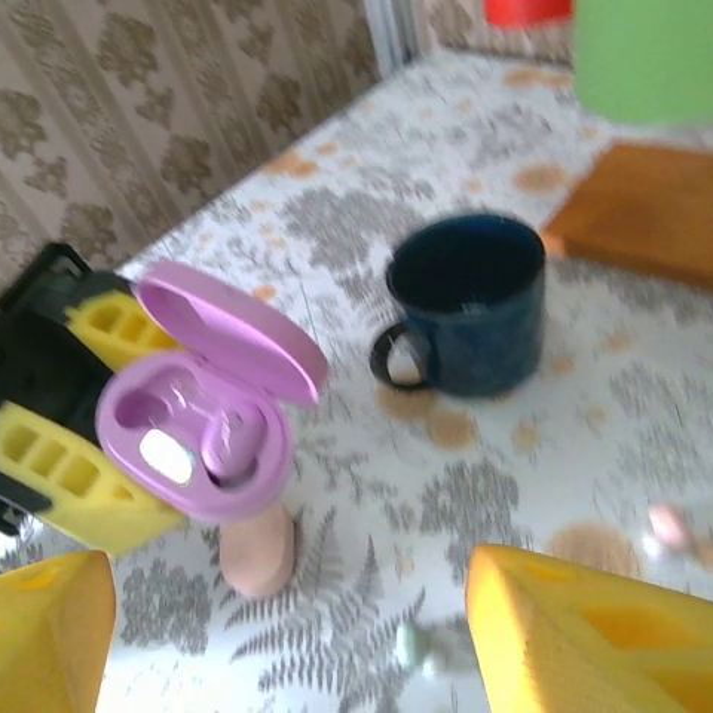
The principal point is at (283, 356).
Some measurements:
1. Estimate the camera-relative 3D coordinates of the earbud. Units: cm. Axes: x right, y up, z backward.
(-1.4, -2.3, -15.4)
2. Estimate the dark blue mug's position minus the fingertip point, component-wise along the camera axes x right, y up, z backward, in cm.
(12.0, 8.5, -29.3)
